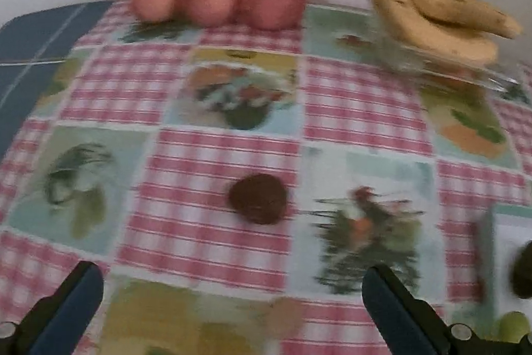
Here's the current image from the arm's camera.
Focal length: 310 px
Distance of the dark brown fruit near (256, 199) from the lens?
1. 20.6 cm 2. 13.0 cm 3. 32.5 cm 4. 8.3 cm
1. 20.6 cm
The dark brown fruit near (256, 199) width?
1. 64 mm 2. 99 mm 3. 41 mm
3. 41 mm
